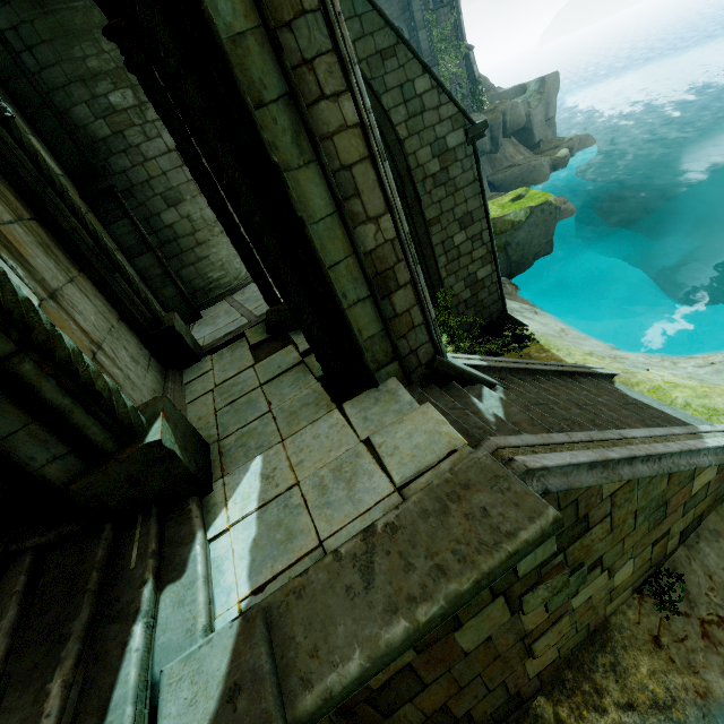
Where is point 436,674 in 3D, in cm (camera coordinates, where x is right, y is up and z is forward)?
(75, -318, 368)

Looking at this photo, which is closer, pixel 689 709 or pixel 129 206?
pixel 689 709

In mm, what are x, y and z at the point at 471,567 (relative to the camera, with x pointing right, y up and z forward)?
(760, -1430, 2521)

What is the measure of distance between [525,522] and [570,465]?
1.11 m

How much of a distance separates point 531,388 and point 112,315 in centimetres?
729

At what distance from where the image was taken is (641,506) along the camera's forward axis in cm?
422

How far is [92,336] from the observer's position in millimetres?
5207

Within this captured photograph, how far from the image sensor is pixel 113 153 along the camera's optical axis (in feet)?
30.2

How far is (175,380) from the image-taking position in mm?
6988

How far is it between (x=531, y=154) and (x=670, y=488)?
30.5 meters

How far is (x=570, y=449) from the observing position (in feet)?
12.2

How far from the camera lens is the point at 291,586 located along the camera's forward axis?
9.52 ft

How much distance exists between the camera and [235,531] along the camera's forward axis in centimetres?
362

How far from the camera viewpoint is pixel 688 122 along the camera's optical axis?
4734 centimetres

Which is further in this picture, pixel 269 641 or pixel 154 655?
pixel 154 655

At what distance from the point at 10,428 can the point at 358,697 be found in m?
3.92

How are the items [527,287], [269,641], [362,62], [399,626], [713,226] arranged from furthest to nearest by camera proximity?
[713,226], [527,287], [362,62], [269,641], [399,626]

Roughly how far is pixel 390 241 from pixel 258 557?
3.47 meters

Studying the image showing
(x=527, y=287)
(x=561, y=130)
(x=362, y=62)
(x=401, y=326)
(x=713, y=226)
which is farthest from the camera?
(x=561, y=130)

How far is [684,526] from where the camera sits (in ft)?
16.9

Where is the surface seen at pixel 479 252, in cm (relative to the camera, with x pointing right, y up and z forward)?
(306, 285, 945)

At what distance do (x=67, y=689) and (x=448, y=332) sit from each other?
9236 millimetres

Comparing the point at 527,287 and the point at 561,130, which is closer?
the point at 527,287
